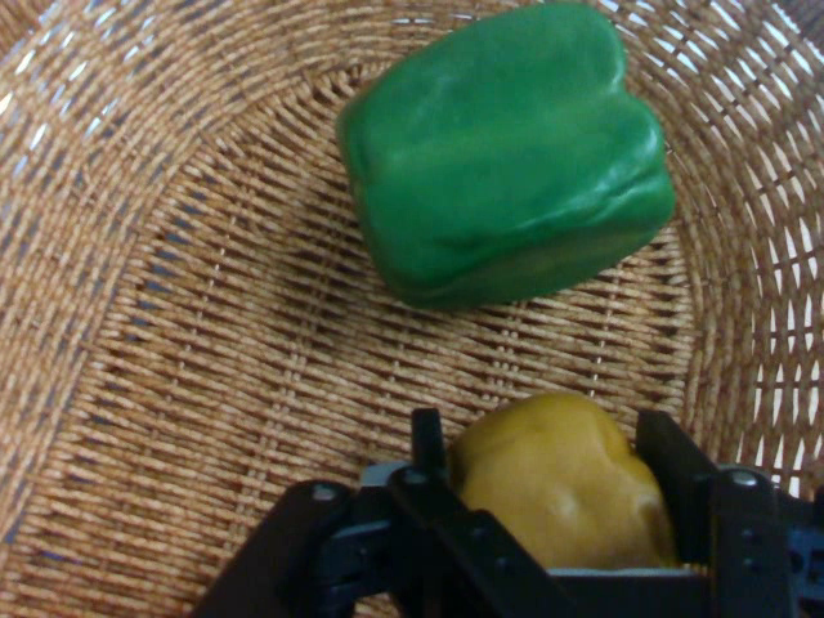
For the longest reach from an image edge to the yellow pepper at (547,462), should the arm enter from the right or left edge?
Answer:
left
For a grab at the centre of this view, which way would the grab be too far relative to the yellow pepper at (547,462), right or left?
Answer:
left
